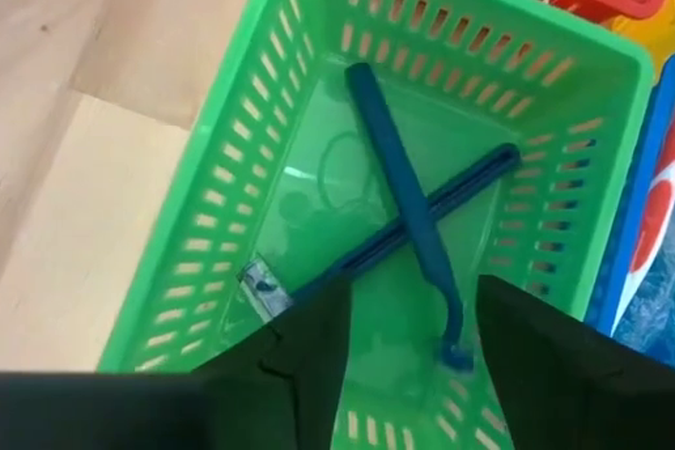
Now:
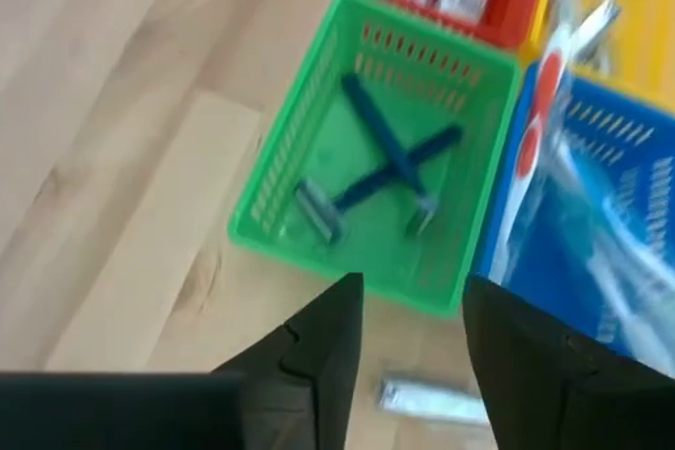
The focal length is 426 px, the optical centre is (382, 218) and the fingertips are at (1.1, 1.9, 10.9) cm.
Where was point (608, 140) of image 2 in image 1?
out of view
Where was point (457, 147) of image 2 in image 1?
[511, 182]
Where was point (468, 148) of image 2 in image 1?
[534, 193]
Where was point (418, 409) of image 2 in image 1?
out of view
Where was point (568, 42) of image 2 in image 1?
out of view
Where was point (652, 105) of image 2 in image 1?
out of view
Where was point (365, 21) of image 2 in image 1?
out of view
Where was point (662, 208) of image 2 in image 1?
out of view
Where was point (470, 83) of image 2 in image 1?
[543, 78]
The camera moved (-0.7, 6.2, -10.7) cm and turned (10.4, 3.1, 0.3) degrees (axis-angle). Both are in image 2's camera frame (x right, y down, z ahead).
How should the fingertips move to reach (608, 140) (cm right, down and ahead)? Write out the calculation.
Match in image 1: out of view, so can't triangulate
Depth by eye ≈ 27.5 cm
Right of the camera ≈ 14.8 cm
Down from the camera ≈ -5.1 cm
From the fingertips = (right, down, depth) - fingertips = (14.8, -5.1, 27.5) - (1.1, 1.9, 10.9) = (13.7, -7.0, 16.6) cm
Would closing now pinch that exact spot? no
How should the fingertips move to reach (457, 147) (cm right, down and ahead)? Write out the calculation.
Match in image 1: (511, 182)
Lens distortion: small
Corrected for the turn = (511, 182) rotated by (-10.4, -3.1, -0.3) degrees = (486, 259)
Shift in y = 259 - 147 = 112 px
Pixels from centre = 259 - 218 = 41 px
Depth = (focal length · move down - pixels from centre · move ahead) / shift = (426 · 6.2 - 41 · (-10.7)) / 112 = (2641.2 - (-438.7)) / 112 = 3079.9 / 112 = 27.5 cm
Right of the camera = (x - centre x) · depth / focal length = (457 - 382) · 27.5 / 426 = 4.8 cm
Down from the camera = (y - centre y) · depth / focal length = (147 - 218) · 27.5 / 426 = -4.6 cm
From the fingertips = (right, down, depth) - fingertips = (4.8, -4.6, 27.5) - (1.1, 1.9, 10.9) = (3.7, -6.5, 16.6) cm
Would closing now pinch that exact spot? no
